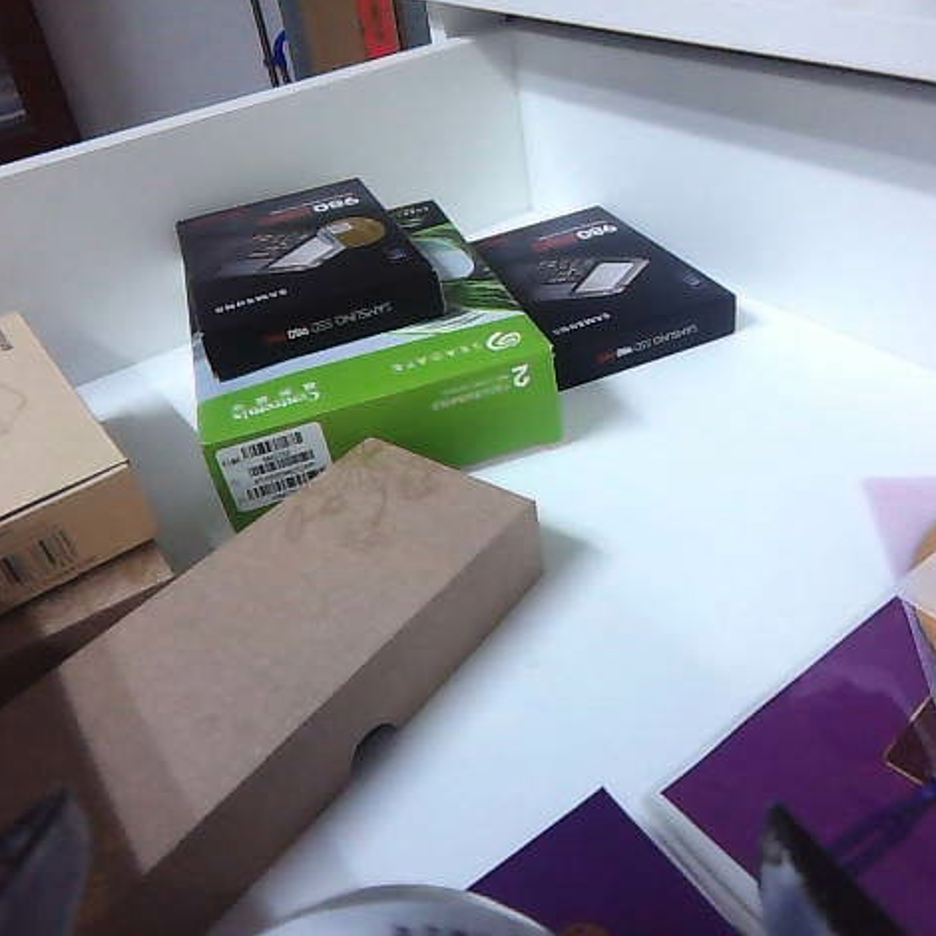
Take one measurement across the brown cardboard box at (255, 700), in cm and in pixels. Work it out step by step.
Actual size ~ 8.7 cm
Edges: (170, 584), (330, 801)
Apparent size = sqrt((330 - 170)**2 + (801 - 584)**2) = 270 px
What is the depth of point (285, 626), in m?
0.275
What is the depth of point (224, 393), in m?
0.360
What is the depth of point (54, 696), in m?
0.263
